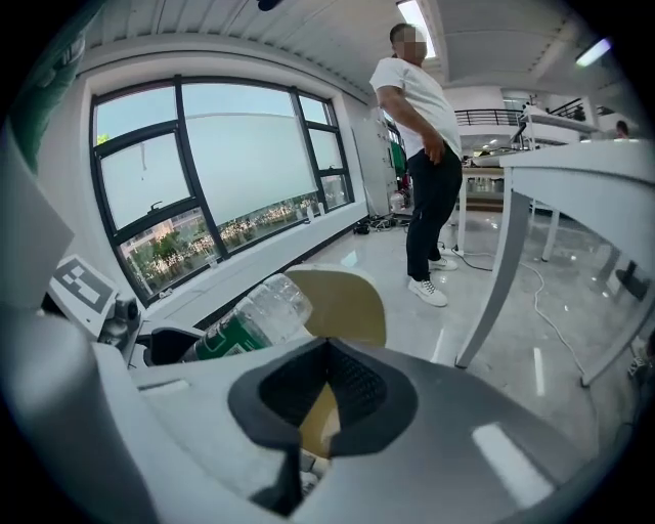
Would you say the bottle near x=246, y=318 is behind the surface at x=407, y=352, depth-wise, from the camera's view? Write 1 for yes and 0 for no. 0
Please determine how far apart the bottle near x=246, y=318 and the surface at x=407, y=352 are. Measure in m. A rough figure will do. It's about 0.78 m.
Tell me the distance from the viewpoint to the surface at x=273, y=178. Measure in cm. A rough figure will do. 179 cm or so.
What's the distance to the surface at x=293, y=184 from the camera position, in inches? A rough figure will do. 80 in or so.
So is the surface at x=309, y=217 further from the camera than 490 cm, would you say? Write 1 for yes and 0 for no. 0
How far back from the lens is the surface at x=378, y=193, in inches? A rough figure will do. The camera is 106 in from the surface at x=378, y=193.
